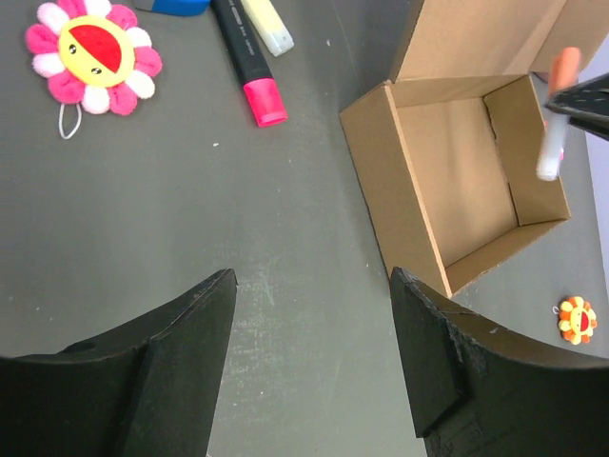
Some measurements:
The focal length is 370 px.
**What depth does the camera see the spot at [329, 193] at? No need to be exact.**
33 centimeters.

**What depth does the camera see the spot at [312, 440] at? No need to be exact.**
29 centimeters.

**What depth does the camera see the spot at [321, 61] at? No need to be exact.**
34 centimeters.

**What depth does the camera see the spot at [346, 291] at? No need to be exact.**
32 centimeters.

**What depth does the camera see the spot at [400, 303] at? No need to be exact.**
13 centimeters.

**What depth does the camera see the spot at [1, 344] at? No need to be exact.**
19 centimeters.

